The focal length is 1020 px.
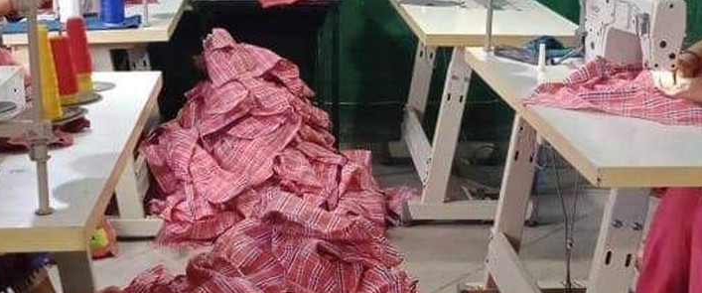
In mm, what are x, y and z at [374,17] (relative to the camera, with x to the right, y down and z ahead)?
(108, -592, 4667)

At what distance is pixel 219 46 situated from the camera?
376 centimetres

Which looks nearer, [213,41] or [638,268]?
[638,268]

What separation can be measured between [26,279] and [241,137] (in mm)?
1468

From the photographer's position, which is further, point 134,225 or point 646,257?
point 134,225

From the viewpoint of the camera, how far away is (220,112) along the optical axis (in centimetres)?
353

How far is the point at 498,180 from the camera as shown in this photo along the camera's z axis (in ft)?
13.8

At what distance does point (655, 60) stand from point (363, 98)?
2.54 metres

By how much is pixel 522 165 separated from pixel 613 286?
68cm

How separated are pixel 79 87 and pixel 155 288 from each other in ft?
1.97

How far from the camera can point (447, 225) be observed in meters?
3.62

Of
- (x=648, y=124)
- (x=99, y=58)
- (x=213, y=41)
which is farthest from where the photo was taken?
(x=213, y=41)

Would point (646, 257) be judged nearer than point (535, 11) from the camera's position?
Yes

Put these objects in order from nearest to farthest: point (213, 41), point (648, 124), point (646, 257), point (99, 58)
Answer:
point (648, 124)
point (646, 257)
point (99, 58)
point (213, 41)

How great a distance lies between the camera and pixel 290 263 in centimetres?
257

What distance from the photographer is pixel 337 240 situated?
8.88 ft

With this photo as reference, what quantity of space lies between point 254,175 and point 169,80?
59.5 inches

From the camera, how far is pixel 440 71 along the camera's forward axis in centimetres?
473

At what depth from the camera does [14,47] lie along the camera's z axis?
286 cm

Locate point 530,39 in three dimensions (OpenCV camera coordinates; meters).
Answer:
(0.53, -0.32, 3.04)

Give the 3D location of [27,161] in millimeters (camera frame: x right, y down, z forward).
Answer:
(-559, 26, 1730)

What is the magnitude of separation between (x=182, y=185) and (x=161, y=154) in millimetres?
182

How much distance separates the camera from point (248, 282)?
2.40 metres
